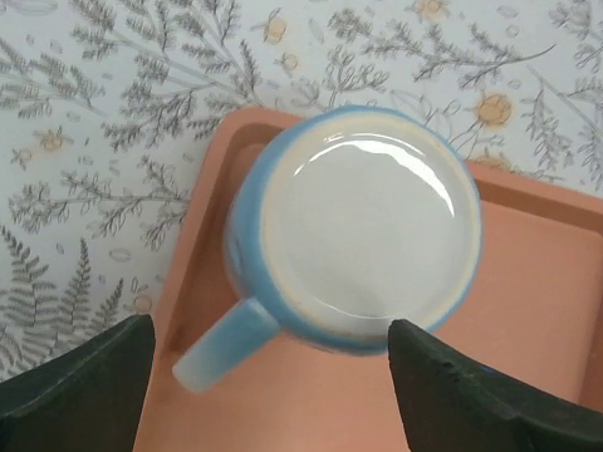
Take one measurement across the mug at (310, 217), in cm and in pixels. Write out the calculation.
Physical size: about 7.0 cm
Edges: (291, 127), (340, 350)
Size in the image = sqrt((340 - 291)^2 + (350 - 127)^2) = 228 px
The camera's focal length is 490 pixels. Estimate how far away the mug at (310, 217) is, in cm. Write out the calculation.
Depth = focal length * physical size / size in the image = 490 * 7.0 / 228 = 15.0 cm
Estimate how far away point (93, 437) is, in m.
0.101
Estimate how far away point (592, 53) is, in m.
0.281
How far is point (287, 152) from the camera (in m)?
0.149
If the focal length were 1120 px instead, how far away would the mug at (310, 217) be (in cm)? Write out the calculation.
Depth = focal length * physical size / size in the image = 1120 * 7.0 / 228 = 34.4 cm
